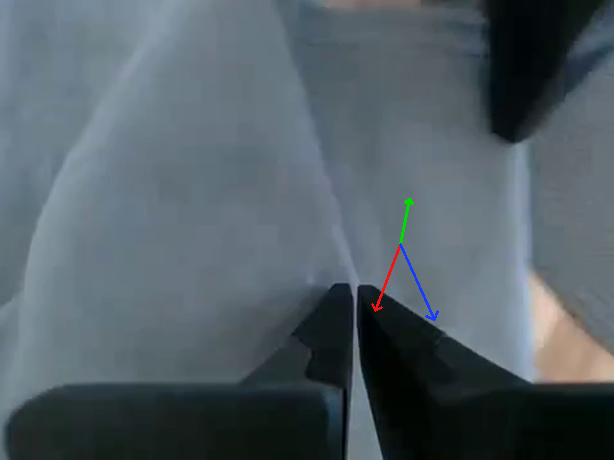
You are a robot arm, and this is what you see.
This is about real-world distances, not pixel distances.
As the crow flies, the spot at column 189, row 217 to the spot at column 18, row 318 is 5 centimetres.
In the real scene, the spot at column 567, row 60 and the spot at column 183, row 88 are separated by 12 centimetres, point to point.
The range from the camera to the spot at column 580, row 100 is 16 centimetres.
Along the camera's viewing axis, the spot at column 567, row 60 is 12 centimetres out.
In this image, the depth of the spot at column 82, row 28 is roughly 12 centimetres.
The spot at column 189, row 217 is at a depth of 13 centimetres.
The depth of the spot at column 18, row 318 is 11 centimetres.
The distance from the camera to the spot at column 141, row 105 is 12 centimetres.
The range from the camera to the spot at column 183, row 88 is 13 centimetres.
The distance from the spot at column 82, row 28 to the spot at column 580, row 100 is 18 centimetres.
